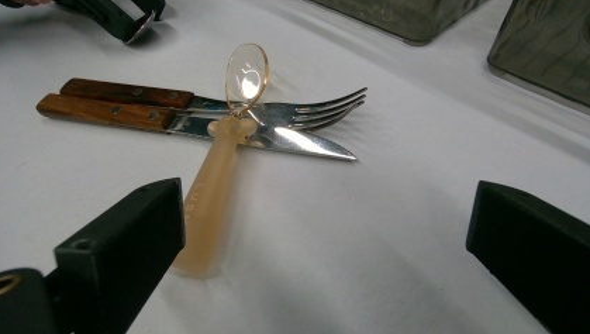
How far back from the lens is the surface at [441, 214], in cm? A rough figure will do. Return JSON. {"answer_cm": 13}
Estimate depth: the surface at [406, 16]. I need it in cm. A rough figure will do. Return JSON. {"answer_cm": 19}
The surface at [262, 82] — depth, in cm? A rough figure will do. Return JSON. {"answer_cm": 17}
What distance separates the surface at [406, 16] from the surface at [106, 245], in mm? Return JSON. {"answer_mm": 206}
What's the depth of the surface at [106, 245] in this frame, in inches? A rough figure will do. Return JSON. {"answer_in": 2}
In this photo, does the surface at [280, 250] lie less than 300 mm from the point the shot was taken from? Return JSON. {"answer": true}
